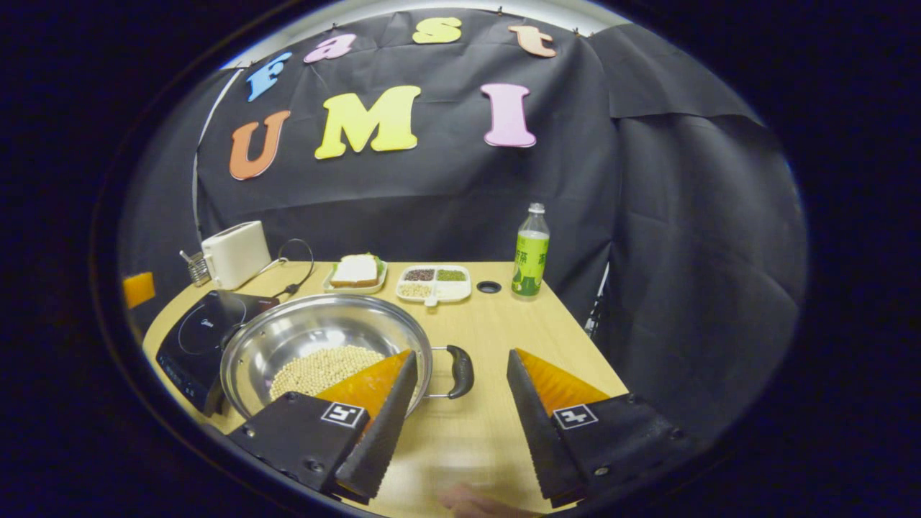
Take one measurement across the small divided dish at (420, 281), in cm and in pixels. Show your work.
Actual size ≈ 16.4 cm
Edge pixels: (397, 283), (470, 283)
Apparent size = 470 - 397 = 73 px
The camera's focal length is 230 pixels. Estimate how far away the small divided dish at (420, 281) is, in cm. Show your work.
Depth = focal length × actual size / apparent size = 230 × 16.4 / 73 = 51.7 cm
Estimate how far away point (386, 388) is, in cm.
9.6
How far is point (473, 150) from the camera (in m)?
0.662
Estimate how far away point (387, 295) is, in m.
0.477
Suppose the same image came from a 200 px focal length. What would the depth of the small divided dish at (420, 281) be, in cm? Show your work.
Depth = focal length × actual size / apparent size = 200 × 16.4 / 73 = 44.9 cm
